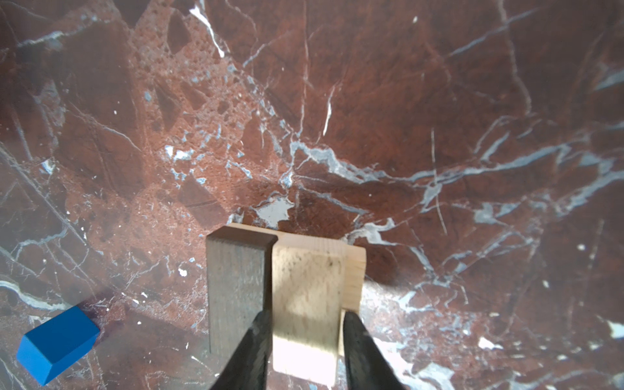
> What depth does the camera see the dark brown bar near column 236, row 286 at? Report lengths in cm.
9.8 centimeters
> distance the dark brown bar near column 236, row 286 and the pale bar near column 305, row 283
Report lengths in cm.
3.3 centimeters
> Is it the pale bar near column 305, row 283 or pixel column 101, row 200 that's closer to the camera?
the pale bar near column 305, row 283
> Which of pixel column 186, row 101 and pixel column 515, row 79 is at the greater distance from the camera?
pixel column 186, row 101
